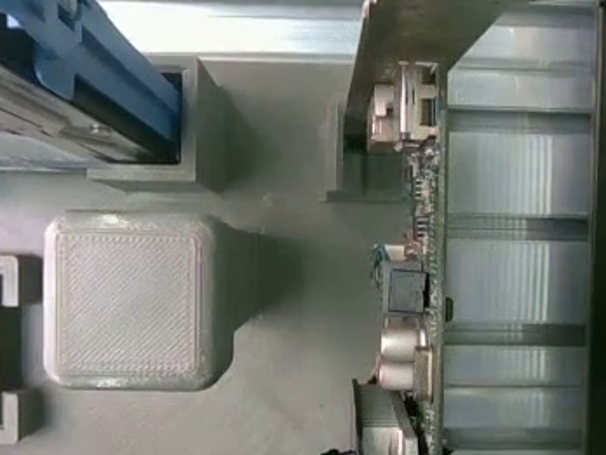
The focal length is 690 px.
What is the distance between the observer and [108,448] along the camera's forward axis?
0.820ft

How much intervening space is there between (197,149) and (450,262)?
0.102m

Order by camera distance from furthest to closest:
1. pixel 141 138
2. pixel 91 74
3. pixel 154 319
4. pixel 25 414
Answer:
1. pixel 25 414
2. pixel 141 138
3. pixel 91 74
4. pixel 154 319

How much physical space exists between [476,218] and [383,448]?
141 millimetres

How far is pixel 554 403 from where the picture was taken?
24.8cm

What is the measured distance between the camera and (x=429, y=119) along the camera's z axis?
5.12 inches

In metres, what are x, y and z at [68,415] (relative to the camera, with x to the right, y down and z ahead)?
(-0.084, 0.068, 0.251)

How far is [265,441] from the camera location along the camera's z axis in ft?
0.813

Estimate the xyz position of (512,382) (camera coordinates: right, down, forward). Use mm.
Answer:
(79, 58, 250)

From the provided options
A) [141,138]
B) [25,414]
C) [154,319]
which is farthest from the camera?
[25,414]

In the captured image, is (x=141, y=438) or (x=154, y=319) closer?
(x=154, y=319)

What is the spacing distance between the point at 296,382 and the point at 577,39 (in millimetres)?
165

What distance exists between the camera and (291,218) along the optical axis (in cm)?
25.0

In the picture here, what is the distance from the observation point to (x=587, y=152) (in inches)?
9.88

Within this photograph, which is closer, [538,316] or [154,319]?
[154,319]

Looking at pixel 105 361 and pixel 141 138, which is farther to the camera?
pixel 141 138

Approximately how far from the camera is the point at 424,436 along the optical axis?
0.131 metres

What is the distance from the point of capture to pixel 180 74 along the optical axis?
21.5 cm

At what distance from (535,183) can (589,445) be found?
97mm

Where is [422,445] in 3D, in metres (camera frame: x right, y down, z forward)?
(0.023, 0.042, 0.129)

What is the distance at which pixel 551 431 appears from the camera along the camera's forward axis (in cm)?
24.8

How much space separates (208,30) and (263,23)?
0.068ft

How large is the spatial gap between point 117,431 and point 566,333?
170 mm
